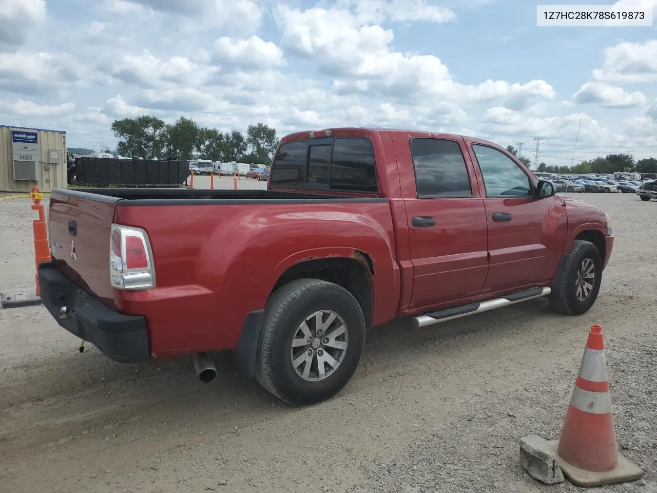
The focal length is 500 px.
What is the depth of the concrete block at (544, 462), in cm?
265.2
